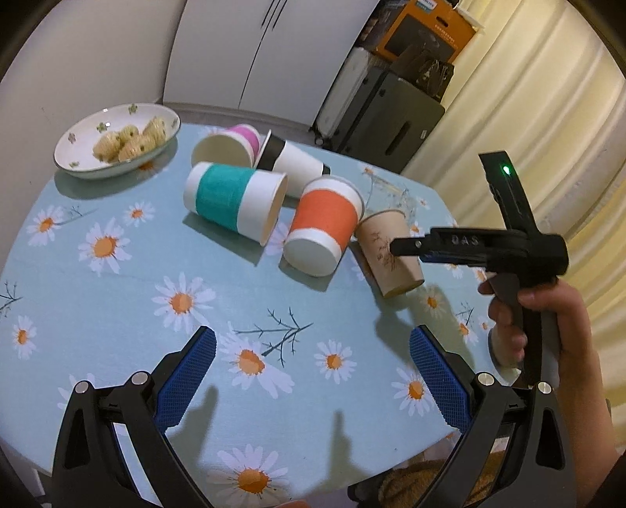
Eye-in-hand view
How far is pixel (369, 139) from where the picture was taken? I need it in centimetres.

105.7

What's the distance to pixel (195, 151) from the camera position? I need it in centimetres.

22.9

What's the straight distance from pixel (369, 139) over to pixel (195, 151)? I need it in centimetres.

103.6

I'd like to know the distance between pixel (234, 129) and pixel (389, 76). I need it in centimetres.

101.5

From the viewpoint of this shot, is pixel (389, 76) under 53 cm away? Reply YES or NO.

NO

